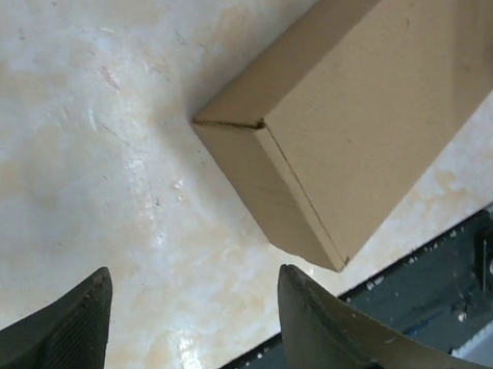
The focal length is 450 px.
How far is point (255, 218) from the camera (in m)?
0.25
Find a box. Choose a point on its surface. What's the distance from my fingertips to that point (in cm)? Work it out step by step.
Where the fingertips would meet: pixel (197, 275), depth ≈ 14.9 cm
Box: pixel (327, 128), depth ≈ 19.1 cm
Ahead = object depth - fingertip depth = 19.1 - 14.9 = 4.2 cm
Right of the fingertips ≈ 5.5 cm
Down from the fingertips ≈ -5.7 cm
Straight-line distance = √(ahead² + right² + down²) = √(4.2² + 5.5² + (-5.7)²) = 9.0 cm
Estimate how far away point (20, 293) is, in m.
0.19
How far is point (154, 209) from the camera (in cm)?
21.6
